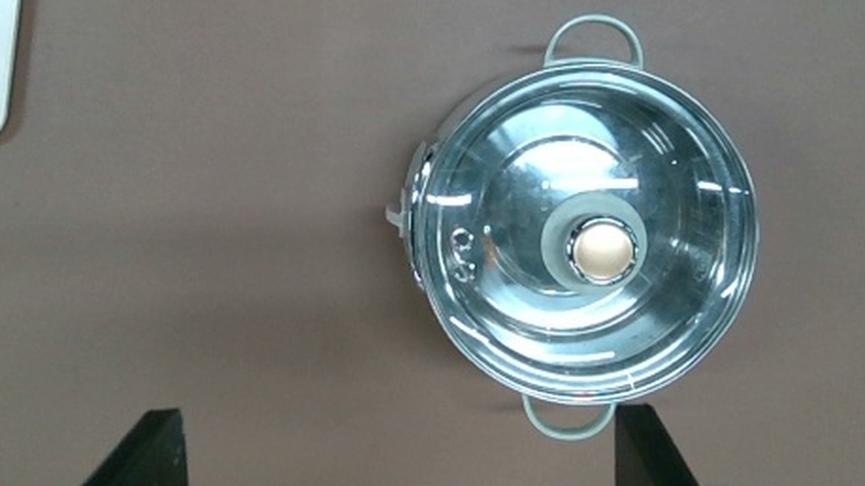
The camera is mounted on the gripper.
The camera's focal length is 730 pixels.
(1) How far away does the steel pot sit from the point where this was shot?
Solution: That's 18.6 inches.
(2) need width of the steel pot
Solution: 9.6 inches or so.
